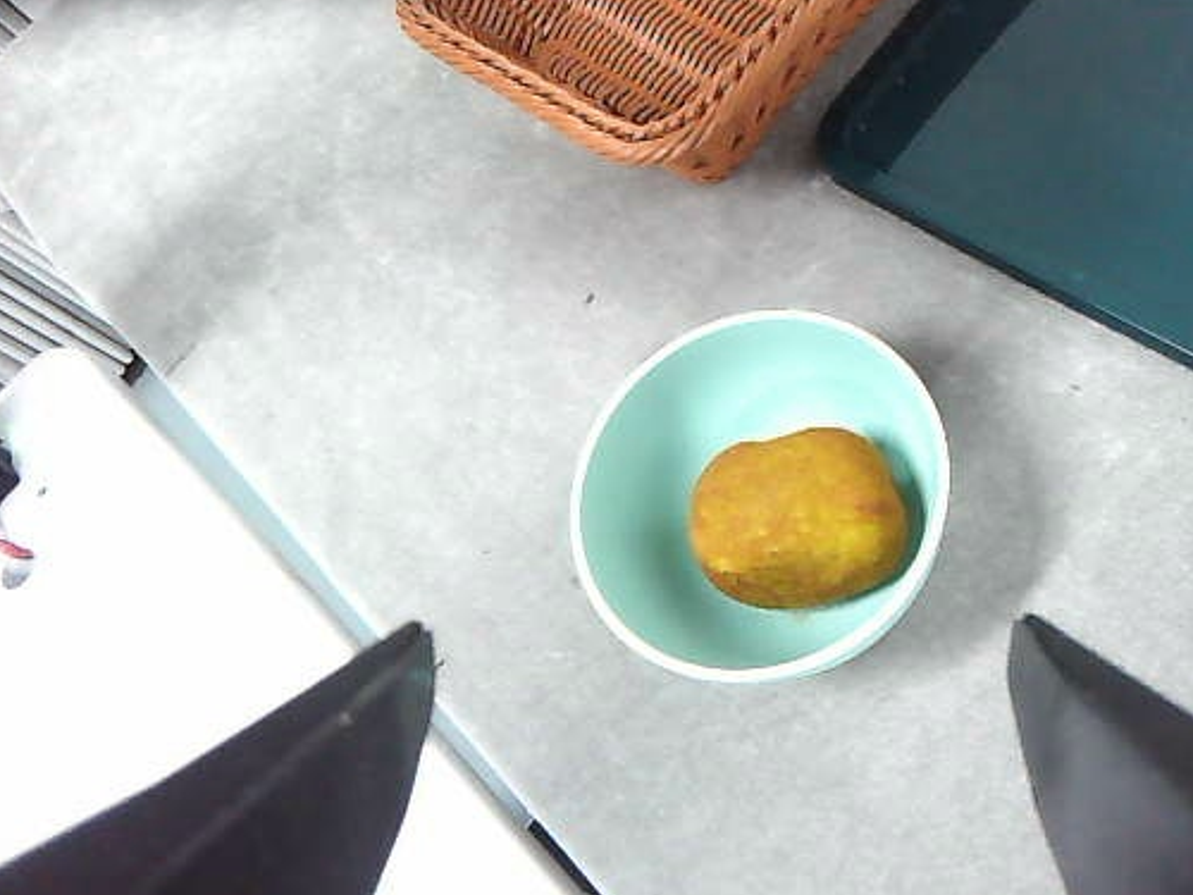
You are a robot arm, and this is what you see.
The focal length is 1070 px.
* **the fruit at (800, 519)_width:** 2.6 in
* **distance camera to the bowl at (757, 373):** 14.9 in
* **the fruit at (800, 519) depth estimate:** 12.9 in
